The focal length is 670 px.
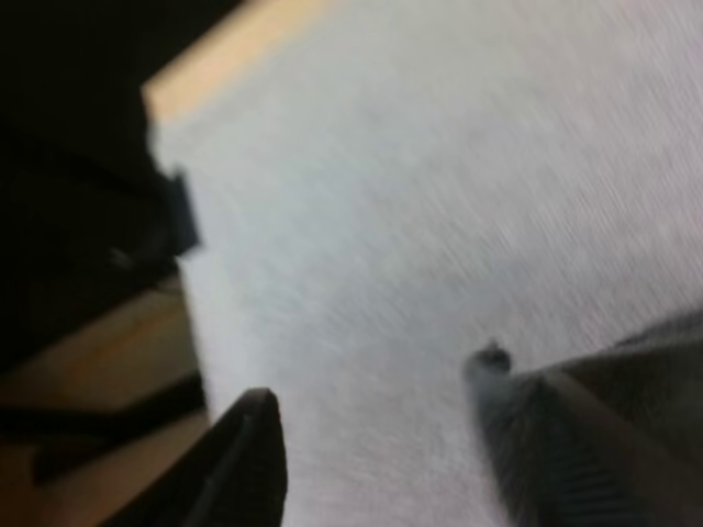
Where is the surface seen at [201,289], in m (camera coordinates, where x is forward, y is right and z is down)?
(0.333, -0.081, 0.007)

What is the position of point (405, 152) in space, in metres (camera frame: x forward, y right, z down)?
(0.290, 0.018, -0.053)

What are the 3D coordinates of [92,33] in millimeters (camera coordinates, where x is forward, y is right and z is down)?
(374, -151, -134)

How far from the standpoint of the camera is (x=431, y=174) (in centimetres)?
28.5

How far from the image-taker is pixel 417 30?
0.948 ft

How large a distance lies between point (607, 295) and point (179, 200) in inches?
8.30

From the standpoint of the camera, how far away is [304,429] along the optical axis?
0.999ft

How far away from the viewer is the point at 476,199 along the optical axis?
276 mm

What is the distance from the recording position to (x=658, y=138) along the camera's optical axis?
24.8cm

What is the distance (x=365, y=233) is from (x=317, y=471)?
10.9cm

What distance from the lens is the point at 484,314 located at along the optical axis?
27.3 centimetres

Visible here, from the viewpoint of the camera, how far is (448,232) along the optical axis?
28.1cm

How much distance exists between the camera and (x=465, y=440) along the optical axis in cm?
27.4

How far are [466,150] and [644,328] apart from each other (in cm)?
9.9

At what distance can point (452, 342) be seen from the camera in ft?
0.91

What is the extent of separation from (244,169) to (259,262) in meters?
0.05

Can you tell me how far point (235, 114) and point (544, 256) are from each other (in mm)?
165
